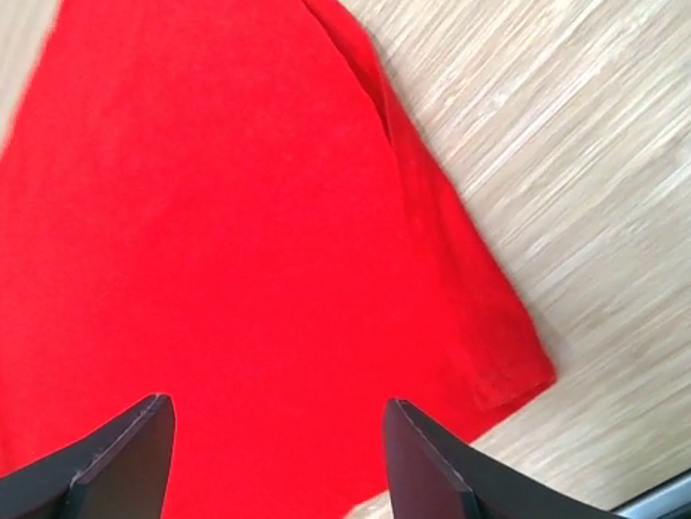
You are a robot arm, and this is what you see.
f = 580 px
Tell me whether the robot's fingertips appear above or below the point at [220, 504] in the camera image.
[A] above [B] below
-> [A] above
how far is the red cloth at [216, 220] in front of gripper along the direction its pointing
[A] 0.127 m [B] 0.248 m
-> [B] 0.248 m
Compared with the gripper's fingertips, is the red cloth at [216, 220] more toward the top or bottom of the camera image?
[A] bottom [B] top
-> [B] top
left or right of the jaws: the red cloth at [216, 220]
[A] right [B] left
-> [B] left
